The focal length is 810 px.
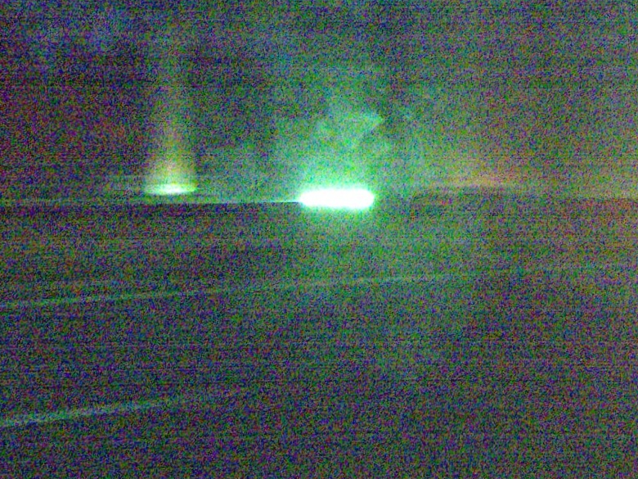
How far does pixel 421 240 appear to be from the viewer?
11.2m

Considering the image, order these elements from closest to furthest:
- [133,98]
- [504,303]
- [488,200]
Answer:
1. [504,303]
2. [488,200]
3. [133,98]

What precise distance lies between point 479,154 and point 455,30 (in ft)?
6.48

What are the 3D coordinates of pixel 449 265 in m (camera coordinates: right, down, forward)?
(1.72, 0.35, 10.56)

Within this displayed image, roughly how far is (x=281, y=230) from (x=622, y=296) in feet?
14.4

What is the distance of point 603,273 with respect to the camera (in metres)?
9.54

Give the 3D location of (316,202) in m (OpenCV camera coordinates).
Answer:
(-0.01, -0.52, 11.88)

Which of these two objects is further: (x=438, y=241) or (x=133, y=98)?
(x=133, y=98)

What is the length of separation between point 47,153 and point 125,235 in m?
33.9

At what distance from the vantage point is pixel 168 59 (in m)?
38.8

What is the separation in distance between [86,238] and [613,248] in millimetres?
7645

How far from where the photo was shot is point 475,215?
38.0ft

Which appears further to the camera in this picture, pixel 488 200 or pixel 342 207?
pixel 488 200

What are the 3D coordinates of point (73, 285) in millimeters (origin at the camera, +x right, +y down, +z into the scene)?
(-2590, 443, 9442)

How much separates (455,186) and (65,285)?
6.03 m

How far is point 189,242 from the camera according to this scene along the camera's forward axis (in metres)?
10.1

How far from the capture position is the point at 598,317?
23.9 ft

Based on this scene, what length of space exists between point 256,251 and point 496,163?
4670mm

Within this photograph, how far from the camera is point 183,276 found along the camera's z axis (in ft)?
32.0

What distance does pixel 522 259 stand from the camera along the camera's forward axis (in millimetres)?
11246

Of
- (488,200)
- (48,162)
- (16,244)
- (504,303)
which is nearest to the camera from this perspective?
(504,303)

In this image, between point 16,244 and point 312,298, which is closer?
point 312,298

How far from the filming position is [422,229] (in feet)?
37.0
